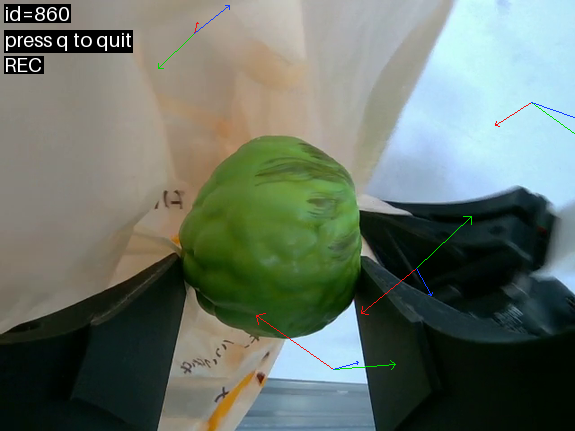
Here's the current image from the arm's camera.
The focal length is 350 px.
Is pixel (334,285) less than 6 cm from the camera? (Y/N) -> N.
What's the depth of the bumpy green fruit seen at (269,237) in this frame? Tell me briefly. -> It's about 10.9 cm away.
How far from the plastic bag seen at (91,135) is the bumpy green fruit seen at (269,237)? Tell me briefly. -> Approximately 18.9 cm.
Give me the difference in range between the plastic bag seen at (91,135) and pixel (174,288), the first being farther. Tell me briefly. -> Approximately 10.5 cm.
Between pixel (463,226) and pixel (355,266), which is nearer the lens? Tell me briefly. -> Pixel (355,266) is nearer the lens.
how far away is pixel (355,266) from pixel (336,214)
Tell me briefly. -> About 2.3 cm.
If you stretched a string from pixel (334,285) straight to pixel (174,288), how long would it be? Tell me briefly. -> They're about 5.9 cm apart.
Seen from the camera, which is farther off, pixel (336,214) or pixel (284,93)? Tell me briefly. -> The more distant is pixel (284,93).
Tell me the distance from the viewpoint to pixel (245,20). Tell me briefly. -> Around 24.8 cm.
